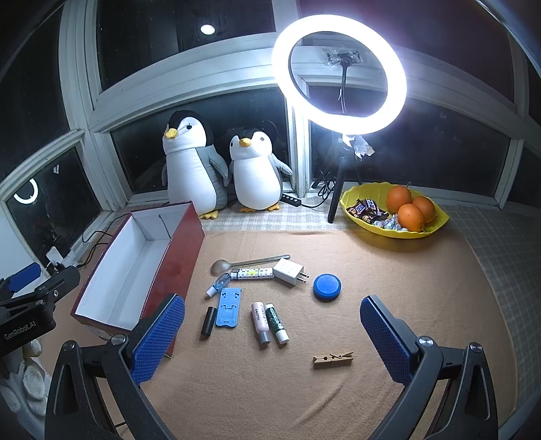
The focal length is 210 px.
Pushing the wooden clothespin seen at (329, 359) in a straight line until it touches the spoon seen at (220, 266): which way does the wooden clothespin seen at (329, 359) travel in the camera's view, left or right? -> left
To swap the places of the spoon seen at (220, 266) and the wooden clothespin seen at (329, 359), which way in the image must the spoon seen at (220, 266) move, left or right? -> right
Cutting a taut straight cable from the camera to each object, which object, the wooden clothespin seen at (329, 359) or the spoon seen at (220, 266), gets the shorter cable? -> the wooden clothespin
